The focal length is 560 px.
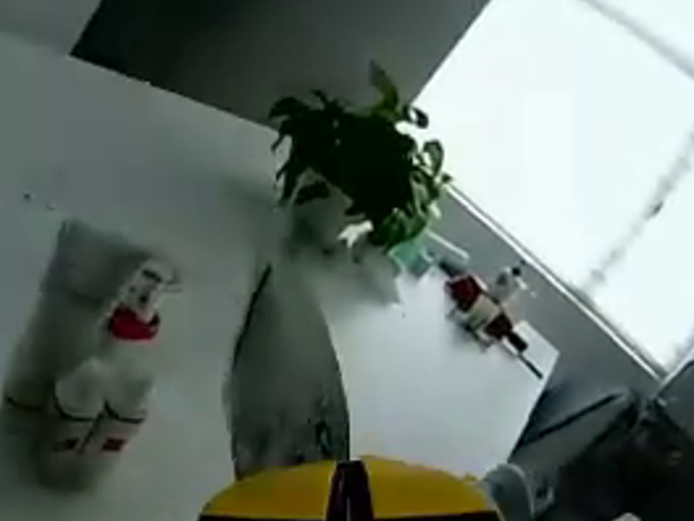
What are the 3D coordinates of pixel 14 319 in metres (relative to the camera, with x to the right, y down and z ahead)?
(-0.293, 0.059, 0.428)

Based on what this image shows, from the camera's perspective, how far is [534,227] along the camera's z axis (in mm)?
2384

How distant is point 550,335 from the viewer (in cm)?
226.6

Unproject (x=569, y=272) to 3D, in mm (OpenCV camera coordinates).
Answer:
(976, 66, 2309)

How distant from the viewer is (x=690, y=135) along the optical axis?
2.05 metres

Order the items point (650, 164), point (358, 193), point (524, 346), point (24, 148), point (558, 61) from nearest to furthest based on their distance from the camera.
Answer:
point (24, 148) < point (358, 193) < point (524, 346) < point (650, 164) < point (558, 61)

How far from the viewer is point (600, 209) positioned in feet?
7.37

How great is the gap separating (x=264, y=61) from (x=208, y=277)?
2457mm

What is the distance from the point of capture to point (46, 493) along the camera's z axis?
322 mm

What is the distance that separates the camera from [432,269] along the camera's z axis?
1.62 m

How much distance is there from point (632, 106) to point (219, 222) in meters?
2.04

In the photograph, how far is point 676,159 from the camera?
6.834 feet

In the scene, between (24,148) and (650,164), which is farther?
(650,164)

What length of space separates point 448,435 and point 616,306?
1.73m

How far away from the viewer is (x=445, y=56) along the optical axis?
2526 mm

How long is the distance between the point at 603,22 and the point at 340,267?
1.97 metres

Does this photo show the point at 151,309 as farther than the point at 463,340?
No

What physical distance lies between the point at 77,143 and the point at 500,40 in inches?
87.31

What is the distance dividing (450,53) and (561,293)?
1238mm

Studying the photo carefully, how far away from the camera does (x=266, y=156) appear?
1464mm

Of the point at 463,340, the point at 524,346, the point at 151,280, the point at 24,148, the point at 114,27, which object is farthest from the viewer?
the point at 114,27

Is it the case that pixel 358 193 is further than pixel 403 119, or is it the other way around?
pixel 403 119

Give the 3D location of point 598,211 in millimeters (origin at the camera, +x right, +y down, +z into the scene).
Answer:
(1102, -194, 2255)
